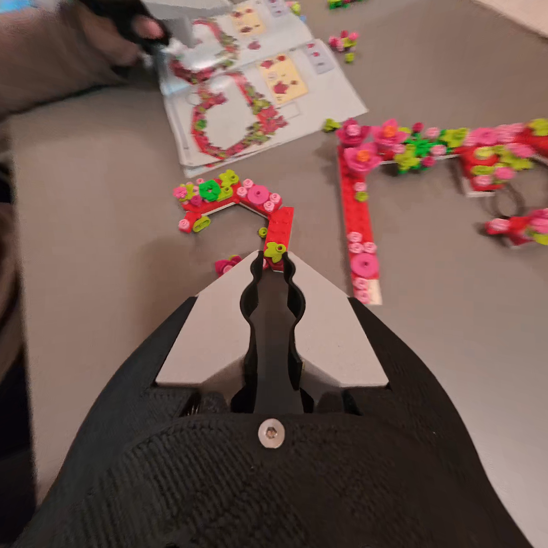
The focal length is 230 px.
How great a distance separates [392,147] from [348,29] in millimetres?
198

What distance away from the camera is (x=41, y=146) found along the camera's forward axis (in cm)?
24.7

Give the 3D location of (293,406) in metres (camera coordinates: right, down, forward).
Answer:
(0.011, 0.077, 0.133)

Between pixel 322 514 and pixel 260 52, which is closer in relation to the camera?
pixel 322 514

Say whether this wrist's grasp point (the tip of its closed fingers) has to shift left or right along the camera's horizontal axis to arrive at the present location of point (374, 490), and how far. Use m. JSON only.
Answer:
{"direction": "right", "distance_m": 0.019}

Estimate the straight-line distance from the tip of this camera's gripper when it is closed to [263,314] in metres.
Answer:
0.04

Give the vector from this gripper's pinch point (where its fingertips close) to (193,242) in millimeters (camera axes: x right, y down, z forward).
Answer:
(-63, -11, 27)

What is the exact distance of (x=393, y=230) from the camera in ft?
0.53

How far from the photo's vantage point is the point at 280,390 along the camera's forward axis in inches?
5.39

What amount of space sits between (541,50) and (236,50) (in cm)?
28.5

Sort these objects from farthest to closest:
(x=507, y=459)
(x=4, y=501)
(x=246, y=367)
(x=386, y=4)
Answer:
(x=386, y=4), (x=4, y=501), (x=507, y=459), (x=246, y=367)

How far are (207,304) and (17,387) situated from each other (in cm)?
29.4

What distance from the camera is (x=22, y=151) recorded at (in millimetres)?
248

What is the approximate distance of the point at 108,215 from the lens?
0.20 meters

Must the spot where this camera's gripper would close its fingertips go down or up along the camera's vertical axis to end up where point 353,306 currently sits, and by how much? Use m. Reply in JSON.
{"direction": "down", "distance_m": 0.027}

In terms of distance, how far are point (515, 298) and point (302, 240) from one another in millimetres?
133

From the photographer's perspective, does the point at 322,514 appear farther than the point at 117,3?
No

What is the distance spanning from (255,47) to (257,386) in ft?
1.09

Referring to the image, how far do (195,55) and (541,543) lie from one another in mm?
450

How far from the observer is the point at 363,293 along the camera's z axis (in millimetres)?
141

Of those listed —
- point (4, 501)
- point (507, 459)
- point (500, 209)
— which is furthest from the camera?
point (4, 501)

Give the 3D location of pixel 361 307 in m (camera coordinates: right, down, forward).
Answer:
(0.034, 0.013, 0.090)

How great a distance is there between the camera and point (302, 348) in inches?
2.92

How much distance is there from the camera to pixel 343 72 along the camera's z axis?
226mm

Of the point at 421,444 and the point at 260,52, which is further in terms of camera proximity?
the point at 260,52

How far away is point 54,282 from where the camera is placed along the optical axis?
7.26 inches

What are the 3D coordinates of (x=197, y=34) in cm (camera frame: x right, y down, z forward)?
(-9.3, -29.0, 27.8)
